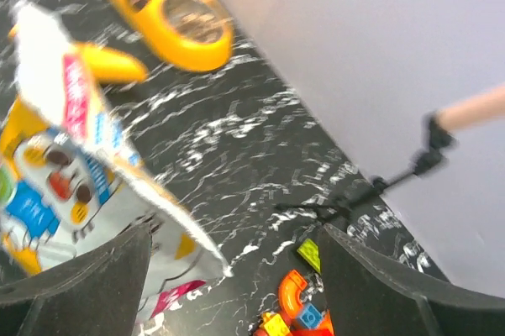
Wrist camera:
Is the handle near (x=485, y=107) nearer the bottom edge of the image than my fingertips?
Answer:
no
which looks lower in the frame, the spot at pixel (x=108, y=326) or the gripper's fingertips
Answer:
the spot at pixel (x=108, y=326)
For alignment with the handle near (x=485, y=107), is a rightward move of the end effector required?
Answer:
yes
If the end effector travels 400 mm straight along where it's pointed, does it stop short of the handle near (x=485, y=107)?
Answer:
no
